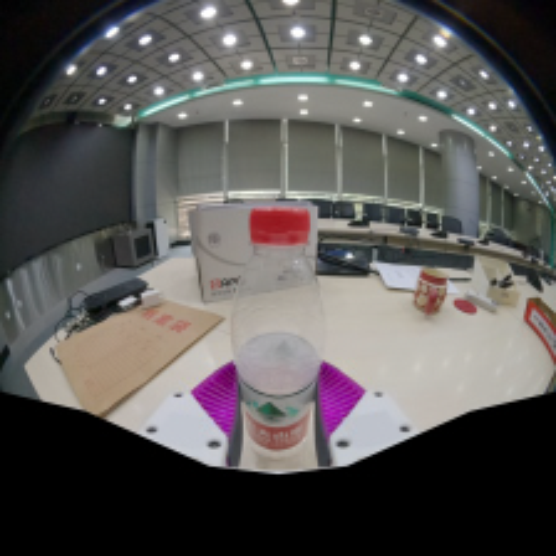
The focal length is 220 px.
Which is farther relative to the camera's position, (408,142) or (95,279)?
(408,142)

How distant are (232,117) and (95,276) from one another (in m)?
4.420

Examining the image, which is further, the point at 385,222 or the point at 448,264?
the point at 385,222

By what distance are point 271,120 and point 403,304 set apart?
17.658ft

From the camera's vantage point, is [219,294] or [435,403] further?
[219,294]

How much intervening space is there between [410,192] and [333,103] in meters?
3.404

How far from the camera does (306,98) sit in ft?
9.676

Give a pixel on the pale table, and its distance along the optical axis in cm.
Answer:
(373, 348), 33.9 cm

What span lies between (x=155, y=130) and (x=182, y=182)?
1610 mm

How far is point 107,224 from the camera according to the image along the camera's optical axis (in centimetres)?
281.9

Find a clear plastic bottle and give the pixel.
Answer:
(276, 393)

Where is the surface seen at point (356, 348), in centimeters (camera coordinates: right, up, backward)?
(13.2, -12.4, -34.3)

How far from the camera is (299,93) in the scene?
2.752 meters

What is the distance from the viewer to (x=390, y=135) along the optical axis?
4323mm

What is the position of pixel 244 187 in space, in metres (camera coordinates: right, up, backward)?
(-0.823, 2.114, -4.784)

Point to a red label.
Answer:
(279, 433)

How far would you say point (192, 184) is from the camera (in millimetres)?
4612

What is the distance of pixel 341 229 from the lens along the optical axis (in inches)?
69.39

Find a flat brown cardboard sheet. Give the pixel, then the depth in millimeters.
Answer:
(130, 348), 309 millimeters

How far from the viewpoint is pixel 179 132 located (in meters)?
4.060

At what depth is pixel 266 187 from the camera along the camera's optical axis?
189.96 inches
